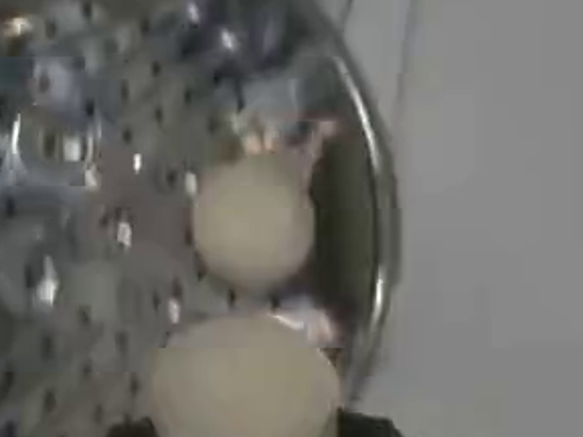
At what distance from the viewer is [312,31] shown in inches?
14.46

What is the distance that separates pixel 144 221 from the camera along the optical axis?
0.366m

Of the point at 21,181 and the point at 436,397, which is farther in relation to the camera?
the point at 436,397

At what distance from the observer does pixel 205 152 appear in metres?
0.394

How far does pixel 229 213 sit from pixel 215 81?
0.089m

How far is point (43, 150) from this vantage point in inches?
13.50

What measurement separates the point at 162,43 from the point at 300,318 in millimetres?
179

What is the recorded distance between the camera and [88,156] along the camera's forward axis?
35.5cm

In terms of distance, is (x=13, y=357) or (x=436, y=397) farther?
(x=436, y=397)

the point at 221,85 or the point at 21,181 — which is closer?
the point at 21,181

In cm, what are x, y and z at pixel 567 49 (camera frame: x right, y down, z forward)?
(30.9, -18.9, 80.1)

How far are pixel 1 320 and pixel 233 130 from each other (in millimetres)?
177

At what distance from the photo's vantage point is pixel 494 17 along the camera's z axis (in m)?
0.731

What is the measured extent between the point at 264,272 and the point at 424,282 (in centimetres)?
30.3

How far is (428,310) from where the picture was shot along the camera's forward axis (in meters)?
0.636

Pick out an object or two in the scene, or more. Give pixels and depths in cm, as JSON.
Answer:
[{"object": "tray baozi", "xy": [254, 221], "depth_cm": 36.3}]

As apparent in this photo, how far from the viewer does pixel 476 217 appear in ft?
2.205

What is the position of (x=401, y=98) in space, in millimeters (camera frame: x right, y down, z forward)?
(110, -121, 702)
